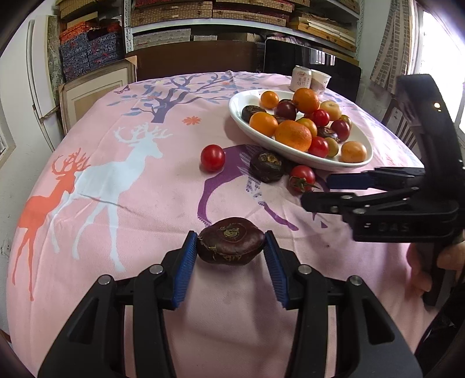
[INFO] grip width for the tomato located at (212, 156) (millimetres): 27
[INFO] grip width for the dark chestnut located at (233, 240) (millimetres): 43
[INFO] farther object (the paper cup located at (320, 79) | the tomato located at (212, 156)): paper cup
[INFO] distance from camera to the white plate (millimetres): 310
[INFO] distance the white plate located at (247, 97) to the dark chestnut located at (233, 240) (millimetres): 293
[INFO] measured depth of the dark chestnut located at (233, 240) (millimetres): 110
